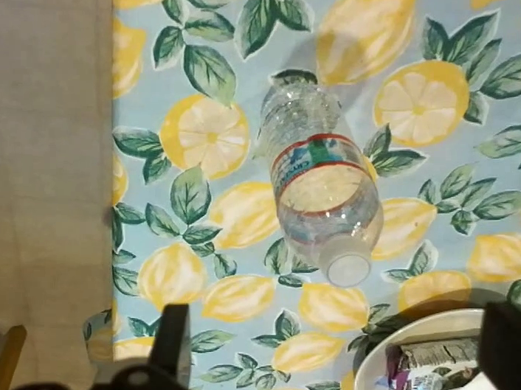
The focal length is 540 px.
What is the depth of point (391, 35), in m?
0.408
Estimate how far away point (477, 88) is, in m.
0.441
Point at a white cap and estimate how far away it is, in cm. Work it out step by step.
Location: (342, 257)
Endpoints: (319, 261), (370, 261)
Size in the image = 370 − 319 = 51 px
Real size ≈ 2.7 cm
Distance from the camera = focal length × real size ÷ size in the image = 540 × 2.7 ÷ 51 = 28.6 cm
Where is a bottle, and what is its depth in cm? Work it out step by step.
Location: (330, 213)
Endpoints: (275, 199), (367, 168)
Size in the image = √((367 − 275)² + (199 − 168)²) = 97 px
Real size ≈ 5.8 cm
Distance from the camera = focal length × real size ÷ size in the image = 540 × 5.8 ÷ 97 = 32.3 cm
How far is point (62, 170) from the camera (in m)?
1.315
